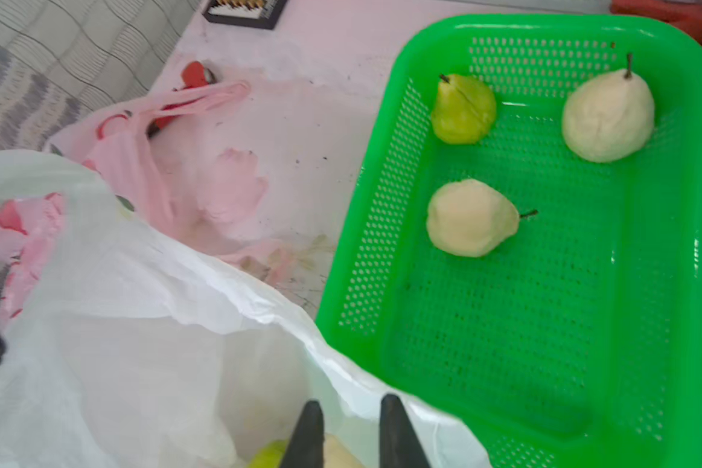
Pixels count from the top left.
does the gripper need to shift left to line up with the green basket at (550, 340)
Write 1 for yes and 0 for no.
0
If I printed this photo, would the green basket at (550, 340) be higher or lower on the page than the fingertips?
Higher.
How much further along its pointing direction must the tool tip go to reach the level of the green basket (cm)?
Approximately 21.0 centimeters.
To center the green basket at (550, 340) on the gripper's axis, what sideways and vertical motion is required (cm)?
18.3 centimeters right and 18.9 centimeters down.
